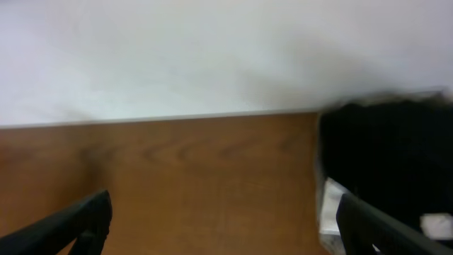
Q: how far is the dark cloth at (386,151) away from the gripper tips
(in meters)
A: 0.328 m
